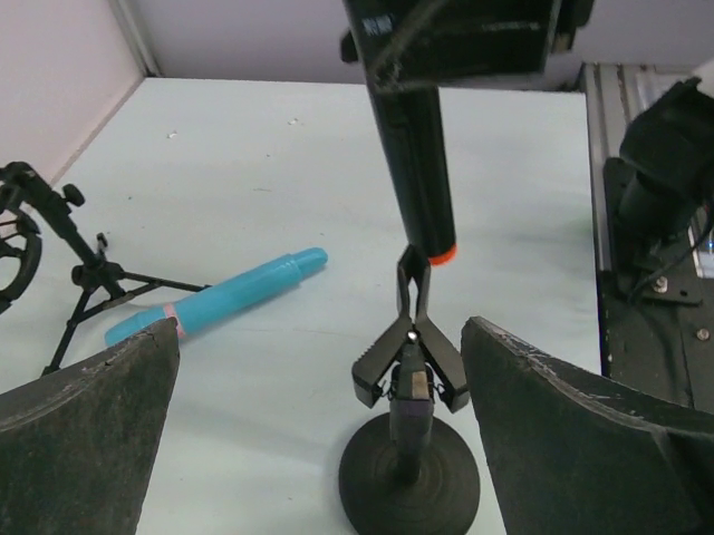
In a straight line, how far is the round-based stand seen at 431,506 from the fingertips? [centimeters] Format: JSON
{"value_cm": 27}
